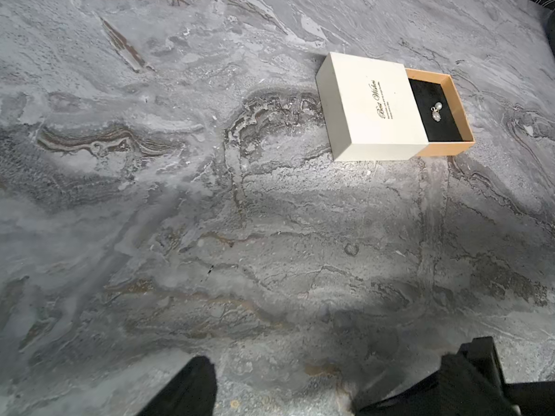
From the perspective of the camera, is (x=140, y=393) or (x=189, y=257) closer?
(x=140, y=393)

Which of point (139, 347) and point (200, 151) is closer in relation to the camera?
point (139, 347)

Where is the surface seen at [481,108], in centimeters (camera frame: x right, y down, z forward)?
(28.7, -13.1, 39.4)

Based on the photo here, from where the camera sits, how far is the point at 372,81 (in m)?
0.294

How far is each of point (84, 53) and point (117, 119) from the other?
0.055 m

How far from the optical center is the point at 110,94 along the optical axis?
255 mm

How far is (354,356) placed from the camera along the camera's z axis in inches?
9.60

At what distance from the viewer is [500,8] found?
0.509 metres

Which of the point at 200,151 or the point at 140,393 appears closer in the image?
the point at 140,393

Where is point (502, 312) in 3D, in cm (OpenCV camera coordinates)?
(23.6, 10.3, 29.7)

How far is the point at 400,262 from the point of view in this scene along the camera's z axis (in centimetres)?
28.1

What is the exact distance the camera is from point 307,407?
0.224 metres

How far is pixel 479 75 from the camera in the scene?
41.9 centimetres

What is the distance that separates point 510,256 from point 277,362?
11.36 inches

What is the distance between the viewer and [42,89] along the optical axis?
24.3 centimetres

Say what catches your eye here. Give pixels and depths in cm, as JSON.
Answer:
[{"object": "jewelry box", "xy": [372, 108], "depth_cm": 28.3}]

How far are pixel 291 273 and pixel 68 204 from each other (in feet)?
0.506

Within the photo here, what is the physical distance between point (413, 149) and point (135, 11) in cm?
27.0
